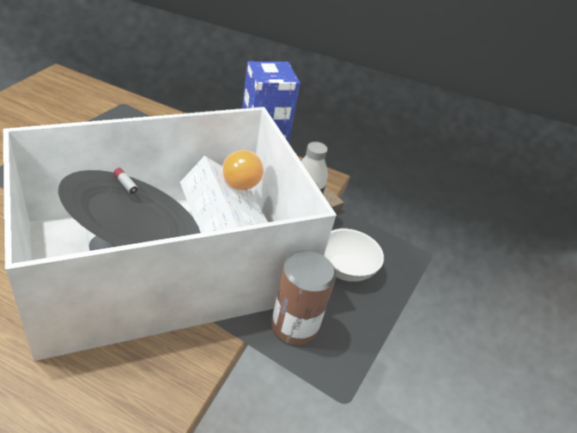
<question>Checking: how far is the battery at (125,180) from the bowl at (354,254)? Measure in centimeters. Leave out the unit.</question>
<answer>37.4</answer>
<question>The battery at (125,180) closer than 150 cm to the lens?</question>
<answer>yes</answer>
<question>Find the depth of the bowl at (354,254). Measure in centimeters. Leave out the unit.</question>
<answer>84.3</answer>
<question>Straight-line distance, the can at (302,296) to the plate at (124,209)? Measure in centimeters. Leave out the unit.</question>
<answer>27.7</answer>
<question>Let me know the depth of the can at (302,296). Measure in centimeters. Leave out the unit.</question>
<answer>63.4</answer>
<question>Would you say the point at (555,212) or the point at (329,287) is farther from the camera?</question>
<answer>point at (555,212)</answer>
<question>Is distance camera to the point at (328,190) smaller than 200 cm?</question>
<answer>yes</answer>
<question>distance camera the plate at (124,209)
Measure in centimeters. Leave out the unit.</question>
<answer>70.5</answer>
